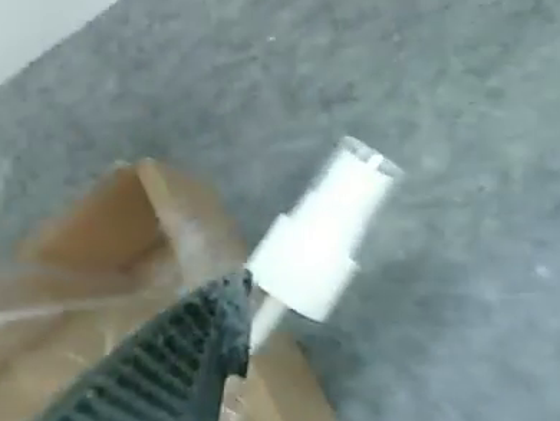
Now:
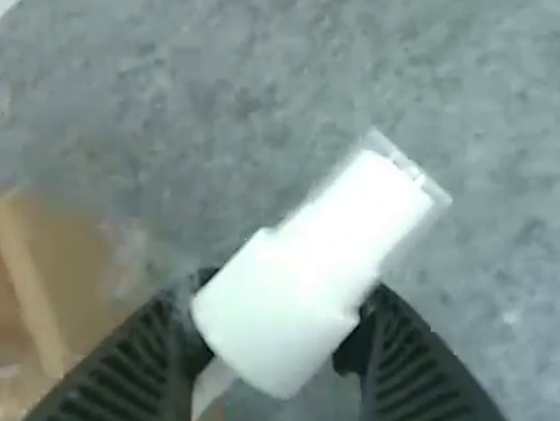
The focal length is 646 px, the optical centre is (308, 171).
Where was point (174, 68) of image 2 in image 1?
[267, 64]
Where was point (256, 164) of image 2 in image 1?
[336, 148]
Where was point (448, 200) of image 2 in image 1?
[495, 183]
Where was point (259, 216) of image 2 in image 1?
hidden
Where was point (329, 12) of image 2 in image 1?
[400, 29]
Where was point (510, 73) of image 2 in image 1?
[547, 88]
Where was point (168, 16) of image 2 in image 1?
[259, 23]
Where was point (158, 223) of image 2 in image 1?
[250, 192]
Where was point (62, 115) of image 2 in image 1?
[162, 100]
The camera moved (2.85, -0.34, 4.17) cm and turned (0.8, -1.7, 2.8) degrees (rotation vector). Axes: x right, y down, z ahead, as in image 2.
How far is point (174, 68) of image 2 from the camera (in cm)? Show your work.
Same point in image 1: (267, 64)
Lens distortion: small
With the camera's turn undone = (267, 64) rotated by (-0.8, 1.7, -2.8) degrees = (281, 75)
Parallax in x = 281 - 174 = 107 px
Pixels from centre = 281 - 308 = -27 px
Depth = (focal length * move right - pixels from centre * move ahead) / parallax = (646 * 2.85 - (-27) * 4.17) / 107 = (1841.1 - (-112.59)) / 107 = 1953.69 / 107 = 18.3 cm
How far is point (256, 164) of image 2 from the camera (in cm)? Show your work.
Same point in image 1: (336, 148)
Lens distortion: small
With the camera's turn undone = (336, 148) rotated by (-0.8, 1.7, -2.8) degrees = (354, 155)
Parallax in x = 354 - 256 = 98 px
Pixels from centre = 354 - 308 = 46 px
Depth = (focal length * move right - pixels from centre * move ahead) / parallax = (646 * 2.85 - 46 * 4.17) / 98 = (1841.1 - 191.82) / 98 = 1649.28 / 98 = 16.8 cm
